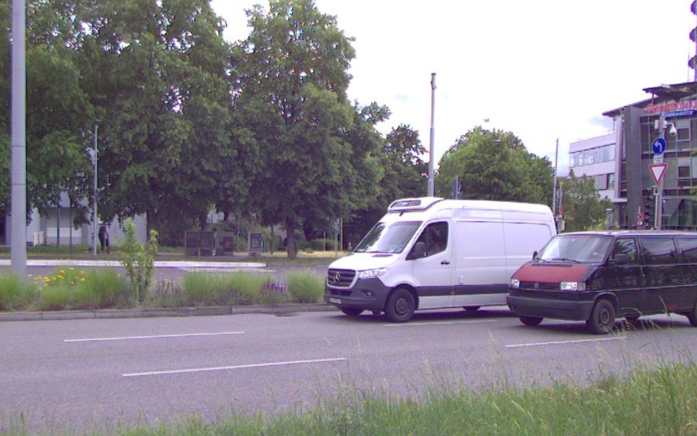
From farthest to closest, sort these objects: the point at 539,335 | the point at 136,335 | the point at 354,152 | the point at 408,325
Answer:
the point at 354,152 > the point at 408,325 > the point at 539,335 > the point at 136,335

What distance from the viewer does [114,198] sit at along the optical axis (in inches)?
1252

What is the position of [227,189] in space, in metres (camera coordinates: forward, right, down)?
(34.15, -6.33, -1.42)

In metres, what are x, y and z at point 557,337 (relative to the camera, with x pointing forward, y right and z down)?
(11.14, 3.43, 1.89)

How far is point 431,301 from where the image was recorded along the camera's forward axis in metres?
14.2

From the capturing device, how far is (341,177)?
3655 cm

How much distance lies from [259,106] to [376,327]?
23934 millimetres

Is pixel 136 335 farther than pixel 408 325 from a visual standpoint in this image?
No

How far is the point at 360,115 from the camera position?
1434 inches

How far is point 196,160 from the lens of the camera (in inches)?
1284

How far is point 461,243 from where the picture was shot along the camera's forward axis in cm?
1508

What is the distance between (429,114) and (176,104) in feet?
53.7

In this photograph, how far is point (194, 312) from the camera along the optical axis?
13.6m

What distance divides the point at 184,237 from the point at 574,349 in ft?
109

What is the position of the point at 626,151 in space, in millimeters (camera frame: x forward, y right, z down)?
(69876, 28013, -6348)

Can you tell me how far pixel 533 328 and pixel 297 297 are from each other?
232 inches

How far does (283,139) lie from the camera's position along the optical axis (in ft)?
110

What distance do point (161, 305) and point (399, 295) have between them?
5.03 metres

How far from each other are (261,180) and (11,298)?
22.6 m

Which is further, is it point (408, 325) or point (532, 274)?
point (532, 274)

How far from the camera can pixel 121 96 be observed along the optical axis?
3035cm

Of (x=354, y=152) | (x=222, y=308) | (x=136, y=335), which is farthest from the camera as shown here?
(x=354, y=152)

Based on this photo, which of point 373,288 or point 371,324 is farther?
point 373,288
